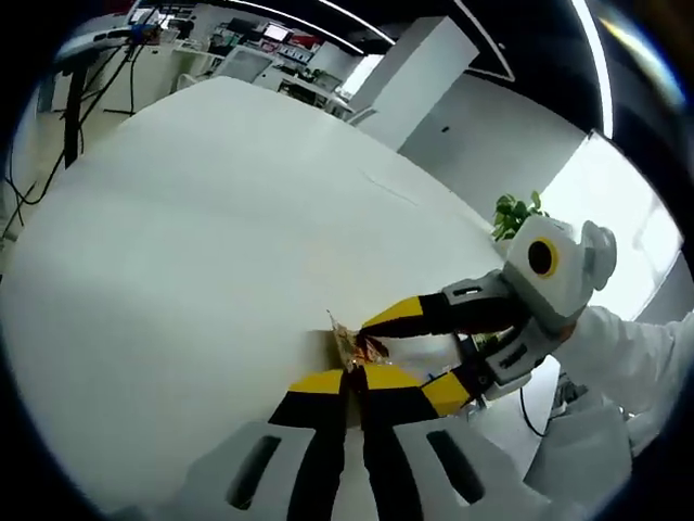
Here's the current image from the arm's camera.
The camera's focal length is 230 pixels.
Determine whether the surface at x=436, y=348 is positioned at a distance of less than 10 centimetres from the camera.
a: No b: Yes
a
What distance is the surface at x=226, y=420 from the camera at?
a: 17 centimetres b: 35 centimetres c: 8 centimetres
c
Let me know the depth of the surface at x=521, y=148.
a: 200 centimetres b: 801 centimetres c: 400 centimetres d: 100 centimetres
a
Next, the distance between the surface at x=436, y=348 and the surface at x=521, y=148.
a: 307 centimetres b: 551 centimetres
a
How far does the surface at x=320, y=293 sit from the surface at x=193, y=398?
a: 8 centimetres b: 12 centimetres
b
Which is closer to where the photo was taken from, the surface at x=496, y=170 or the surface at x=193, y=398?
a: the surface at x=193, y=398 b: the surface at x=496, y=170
a
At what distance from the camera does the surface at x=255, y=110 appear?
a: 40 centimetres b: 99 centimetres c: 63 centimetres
a
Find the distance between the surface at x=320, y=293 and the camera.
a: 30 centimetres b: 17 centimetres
b
